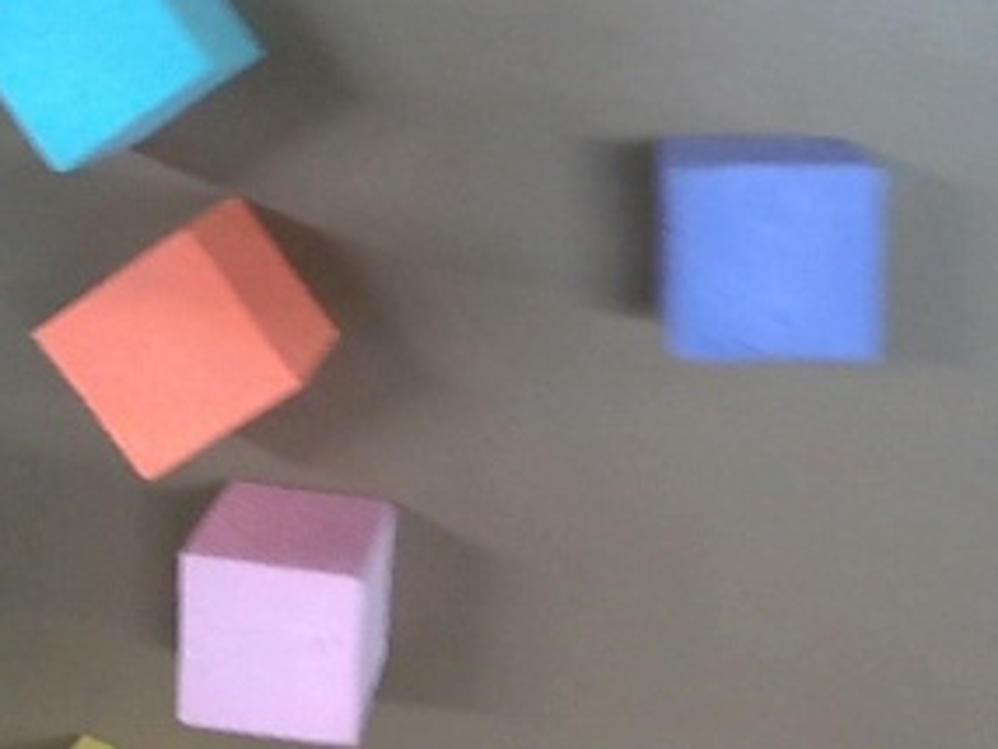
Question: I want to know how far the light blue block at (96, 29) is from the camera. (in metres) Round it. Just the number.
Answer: 0.39

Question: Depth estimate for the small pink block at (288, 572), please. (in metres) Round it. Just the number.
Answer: 0.43

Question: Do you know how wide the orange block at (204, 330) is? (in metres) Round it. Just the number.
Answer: 0.08

